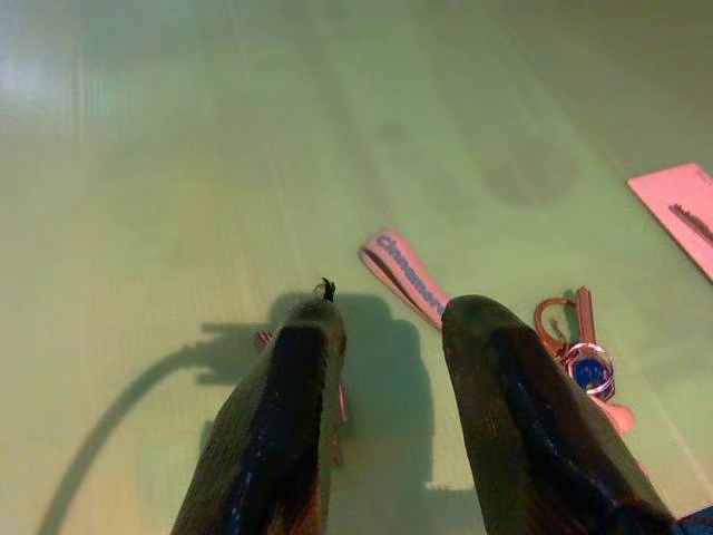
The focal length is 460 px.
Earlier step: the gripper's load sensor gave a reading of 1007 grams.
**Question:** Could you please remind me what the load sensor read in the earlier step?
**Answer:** 1007 grams

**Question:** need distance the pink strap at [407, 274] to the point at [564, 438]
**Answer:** That's roughly 13.3 centimetres.

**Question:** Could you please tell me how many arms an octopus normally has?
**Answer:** An octopus normally has eight arms.

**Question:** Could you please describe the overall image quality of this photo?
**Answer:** Grainy and soft, with a greenish tint.

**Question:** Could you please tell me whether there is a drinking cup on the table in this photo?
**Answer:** No, there is no drinking cup in view.

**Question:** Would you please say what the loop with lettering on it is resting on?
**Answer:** A pale greenish tabletop.

